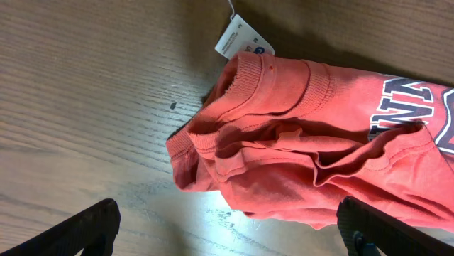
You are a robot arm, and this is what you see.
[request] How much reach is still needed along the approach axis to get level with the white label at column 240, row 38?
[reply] Still 11.0 centimeters.
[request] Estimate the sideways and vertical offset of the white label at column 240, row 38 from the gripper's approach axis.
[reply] It's 0.9 centimeters right and 5.7 centimeters up in the gripper's frame.
